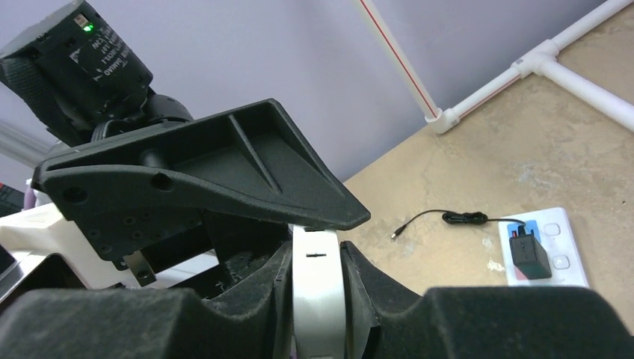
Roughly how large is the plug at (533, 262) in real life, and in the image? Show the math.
True span: about 5.8 cm
Edge pixels: (513, 236), (545, 277)
Span in the image = sqrt((545 - 513)^2 + (277 - 236)^2) = 52 px
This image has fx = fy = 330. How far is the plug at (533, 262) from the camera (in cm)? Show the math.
Depth = focal length * true span / span in the image = 330 * 5.8 / 52 = 36.8 cm
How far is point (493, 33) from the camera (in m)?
0.59
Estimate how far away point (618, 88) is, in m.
0.46
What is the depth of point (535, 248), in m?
0.35
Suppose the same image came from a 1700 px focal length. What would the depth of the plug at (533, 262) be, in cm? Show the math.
Depth = focal length * true span / span in the image = 1700 * 5.8 / 52 = 189.6 cm
